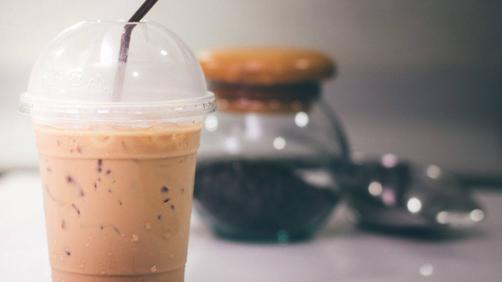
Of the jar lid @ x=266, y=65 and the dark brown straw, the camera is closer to the dark brown straw.
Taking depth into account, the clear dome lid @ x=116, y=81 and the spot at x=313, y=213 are 25.1 cm apart.
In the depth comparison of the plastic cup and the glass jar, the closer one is the plastic cup.
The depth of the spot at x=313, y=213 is 67.8 cm.
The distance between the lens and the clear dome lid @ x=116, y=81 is 47.5 cm.
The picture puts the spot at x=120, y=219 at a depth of 48.1 cm.
